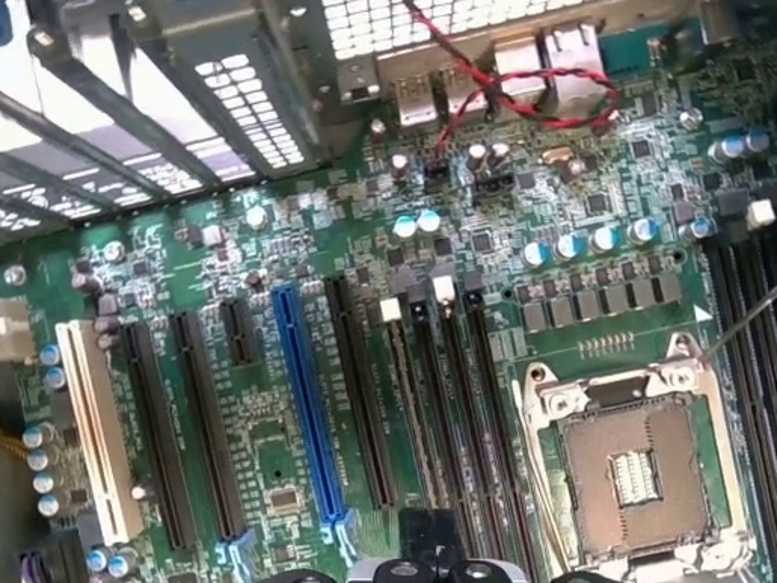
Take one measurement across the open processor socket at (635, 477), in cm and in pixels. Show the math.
Actual span ~ 7.4 cm
Edge pixels: (542, 496), (733, 458)
Span in pixels = sqrt((733 - 542)**2 + (496 - 458)**2) = 195 px
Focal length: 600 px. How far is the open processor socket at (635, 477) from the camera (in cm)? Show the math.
Distance from the camera = focal length * actual span / span in pixels = 600 * 7.4 / 195 = 22.8 cm
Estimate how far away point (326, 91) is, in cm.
20.9
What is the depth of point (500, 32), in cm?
19.3
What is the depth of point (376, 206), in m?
0.230
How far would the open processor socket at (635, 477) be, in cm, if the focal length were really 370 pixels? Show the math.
Distance from the camera = focal length * actual span / span in pixels = 370 * 7.4 / 195 = 14.0 cm
